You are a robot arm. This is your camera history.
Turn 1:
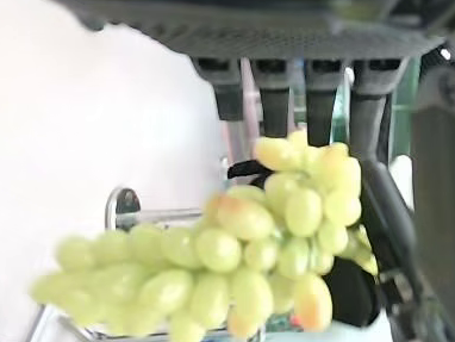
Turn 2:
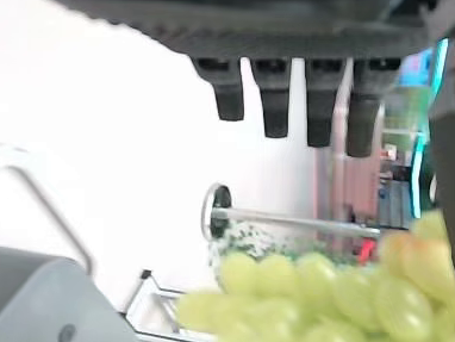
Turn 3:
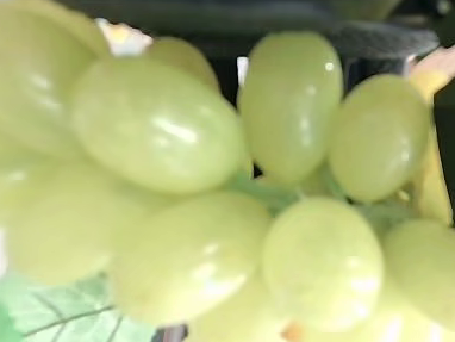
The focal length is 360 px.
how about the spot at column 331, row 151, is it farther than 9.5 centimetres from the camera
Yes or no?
no
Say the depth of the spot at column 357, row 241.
5.7 centimetres
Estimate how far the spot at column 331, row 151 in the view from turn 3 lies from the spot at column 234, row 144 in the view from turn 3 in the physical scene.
2.0 centimetres
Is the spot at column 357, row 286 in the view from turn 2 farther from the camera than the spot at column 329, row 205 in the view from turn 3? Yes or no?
yes
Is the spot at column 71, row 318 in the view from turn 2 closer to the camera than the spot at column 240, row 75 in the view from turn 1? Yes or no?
no
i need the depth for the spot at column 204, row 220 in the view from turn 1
16.3 centimetres
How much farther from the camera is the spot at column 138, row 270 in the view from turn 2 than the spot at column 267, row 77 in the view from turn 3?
118.7 centimetres
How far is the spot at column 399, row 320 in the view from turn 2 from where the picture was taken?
12.2 centimetres
